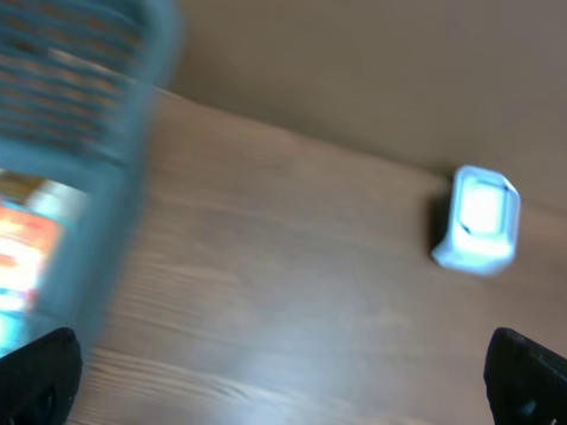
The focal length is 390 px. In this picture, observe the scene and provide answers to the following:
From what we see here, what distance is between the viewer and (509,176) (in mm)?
605

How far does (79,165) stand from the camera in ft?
1.550

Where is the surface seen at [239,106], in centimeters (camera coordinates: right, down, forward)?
(-7.1, -16.8, 61.0)

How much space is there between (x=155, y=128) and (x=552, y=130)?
0.554 metres

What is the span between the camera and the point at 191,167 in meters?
0.553

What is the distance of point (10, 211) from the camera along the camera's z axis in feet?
1.342

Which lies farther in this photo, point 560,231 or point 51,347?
point 560,231

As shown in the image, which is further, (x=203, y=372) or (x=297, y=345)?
(x=297, y=345)

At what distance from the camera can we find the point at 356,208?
584 mm

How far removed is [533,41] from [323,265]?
1.170ft

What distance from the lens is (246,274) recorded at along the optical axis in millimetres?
499

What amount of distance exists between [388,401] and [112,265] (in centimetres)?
37.4

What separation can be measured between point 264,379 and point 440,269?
302 millimetres

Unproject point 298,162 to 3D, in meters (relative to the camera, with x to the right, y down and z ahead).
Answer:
(0.023, -0.078, 0.600)

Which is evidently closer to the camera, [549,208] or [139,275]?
[139,275]

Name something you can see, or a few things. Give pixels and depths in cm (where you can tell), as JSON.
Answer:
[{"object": "grey mesh basket", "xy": [139, 142]}, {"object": "white scanner", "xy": [478, 218], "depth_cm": 52.8}]

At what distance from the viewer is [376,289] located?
0.531m

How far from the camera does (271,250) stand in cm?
52.2
